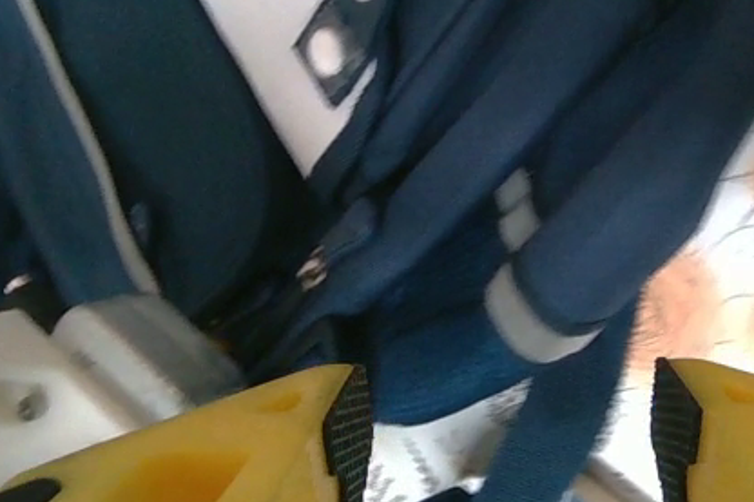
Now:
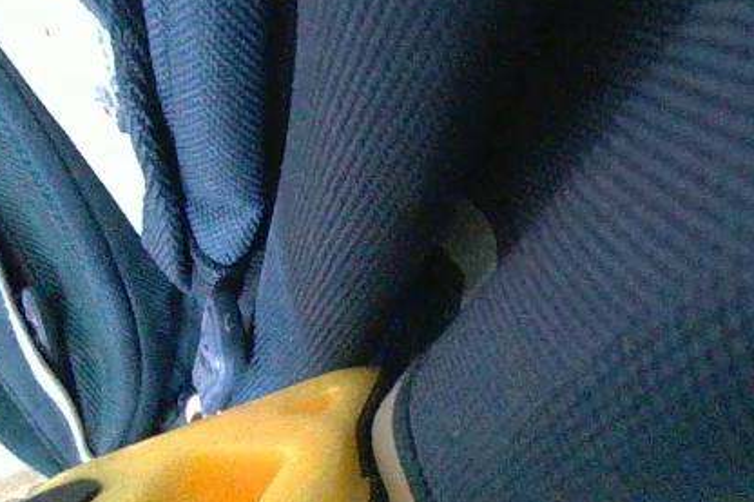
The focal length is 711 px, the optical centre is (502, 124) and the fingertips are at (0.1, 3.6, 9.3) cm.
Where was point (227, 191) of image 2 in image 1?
[396, 145]
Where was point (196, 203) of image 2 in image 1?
[373, 149]
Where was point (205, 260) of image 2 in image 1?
[363, 178]
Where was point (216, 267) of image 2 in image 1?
[367, 183]
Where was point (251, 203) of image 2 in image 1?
[404, 153]
